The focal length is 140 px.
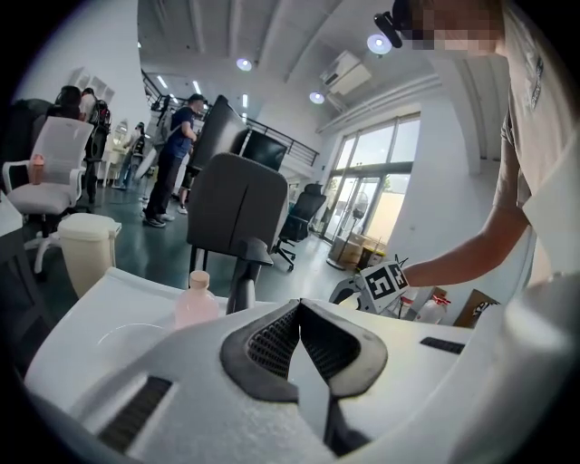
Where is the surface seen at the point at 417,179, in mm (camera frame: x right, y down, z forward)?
(2368, -1014, 2037)

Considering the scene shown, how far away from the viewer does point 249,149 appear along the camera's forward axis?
1000 millimetres

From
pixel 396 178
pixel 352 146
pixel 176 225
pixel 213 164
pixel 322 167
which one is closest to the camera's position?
pixel 213 164

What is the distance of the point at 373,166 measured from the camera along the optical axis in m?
3.409

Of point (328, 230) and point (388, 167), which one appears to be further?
point (328, 230)

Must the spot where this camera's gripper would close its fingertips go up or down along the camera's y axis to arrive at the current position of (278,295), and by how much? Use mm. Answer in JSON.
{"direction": "down", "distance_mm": 484}

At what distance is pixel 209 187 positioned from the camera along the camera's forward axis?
439 mm

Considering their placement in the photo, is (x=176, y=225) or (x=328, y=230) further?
(x=328, y=230)

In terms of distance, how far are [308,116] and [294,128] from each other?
959 mm

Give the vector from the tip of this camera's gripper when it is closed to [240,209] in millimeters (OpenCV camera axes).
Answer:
(-217, -141, 402)

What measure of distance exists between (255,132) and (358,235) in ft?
8.903

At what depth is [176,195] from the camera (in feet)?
8.358

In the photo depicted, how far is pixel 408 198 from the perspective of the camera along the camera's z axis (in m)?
2.178

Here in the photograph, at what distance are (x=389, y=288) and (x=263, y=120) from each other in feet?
22.350

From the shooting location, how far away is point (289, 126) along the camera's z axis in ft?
16.896

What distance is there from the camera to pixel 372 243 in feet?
9.024

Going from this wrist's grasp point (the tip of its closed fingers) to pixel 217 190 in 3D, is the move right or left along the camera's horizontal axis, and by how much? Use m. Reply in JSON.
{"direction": "left", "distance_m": 0.286}

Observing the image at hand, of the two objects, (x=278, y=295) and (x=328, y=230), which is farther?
(x=328, y=230)

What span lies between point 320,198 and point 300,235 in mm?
531

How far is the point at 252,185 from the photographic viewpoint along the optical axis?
485 millimetres

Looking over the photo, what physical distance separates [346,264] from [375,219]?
1.419 meters

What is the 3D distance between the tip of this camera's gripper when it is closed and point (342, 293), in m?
0.265

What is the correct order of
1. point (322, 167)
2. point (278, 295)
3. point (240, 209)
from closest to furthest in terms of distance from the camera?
point (240, 209) < point (278, 295) < point (322, 167)

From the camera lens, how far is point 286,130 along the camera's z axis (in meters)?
5.191

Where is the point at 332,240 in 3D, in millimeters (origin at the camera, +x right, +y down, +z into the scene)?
(1215, 267, 4343)

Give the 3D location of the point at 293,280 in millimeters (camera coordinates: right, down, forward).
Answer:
(-13, 515, 1423)

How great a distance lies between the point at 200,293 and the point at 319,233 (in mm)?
4737
